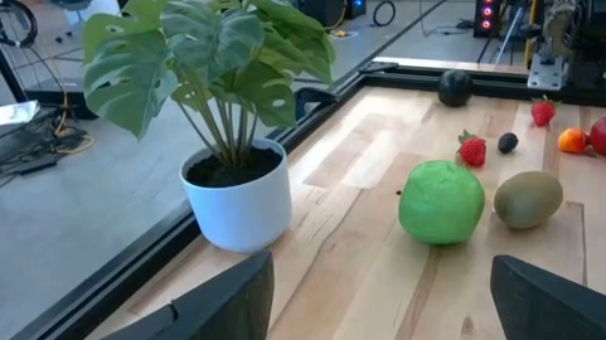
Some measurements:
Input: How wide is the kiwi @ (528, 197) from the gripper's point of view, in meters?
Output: Maybe 0.049 m.
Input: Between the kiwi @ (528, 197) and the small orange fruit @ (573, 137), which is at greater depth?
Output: Probably the small orange fruit.
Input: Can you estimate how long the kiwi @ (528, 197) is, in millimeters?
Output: 70 mm end to end.
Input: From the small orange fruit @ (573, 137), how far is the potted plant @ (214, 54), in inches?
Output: 17.4 in or so.
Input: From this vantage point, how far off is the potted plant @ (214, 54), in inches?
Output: About 10.6 in.
